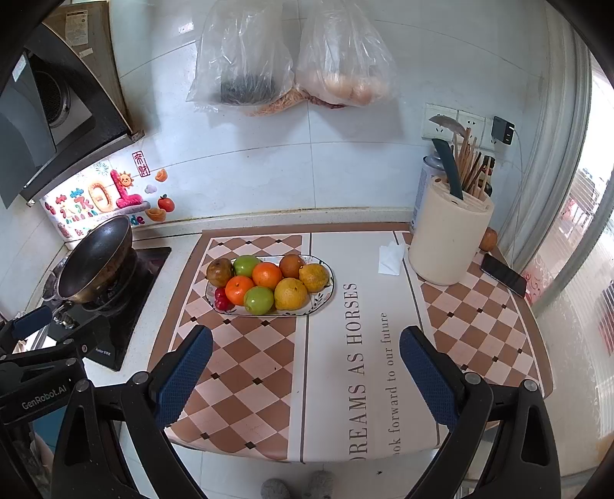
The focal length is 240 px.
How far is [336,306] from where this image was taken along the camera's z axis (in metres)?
0.466

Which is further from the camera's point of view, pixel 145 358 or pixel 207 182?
pixel 207 182

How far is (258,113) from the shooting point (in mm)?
399

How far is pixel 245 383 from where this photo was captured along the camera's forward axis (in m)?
0.367

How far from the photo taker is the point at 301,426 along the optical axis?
0.311 meters

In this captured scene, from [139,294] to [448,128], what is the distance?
79.6 centimetres

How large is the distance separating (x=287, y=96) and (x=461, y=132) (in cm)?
33.3

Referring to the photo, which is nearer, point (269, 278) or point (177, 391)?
point (177, 391)

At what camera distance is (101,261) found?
0.526 meters

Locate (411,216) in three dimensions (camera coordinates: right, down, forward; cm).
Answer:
(29.5, -12.5, 61.4)

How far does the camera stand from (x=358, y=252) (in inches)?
22.15

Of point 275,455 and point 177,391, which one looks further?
point 275,455

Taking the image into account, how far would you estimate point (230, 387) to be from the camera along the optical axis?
0.362 metres

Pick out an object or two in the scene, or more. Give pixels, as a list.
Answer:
- window (576, 238)

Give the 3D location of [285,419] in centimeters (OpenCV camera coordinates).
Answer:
(-3.4, 25.5, 32.1)

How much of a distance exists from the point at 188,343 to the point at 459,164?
472 mm

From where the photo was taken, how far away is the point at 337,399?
339 millimetres

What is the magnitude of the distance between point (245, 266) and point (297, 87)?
0.377 meters
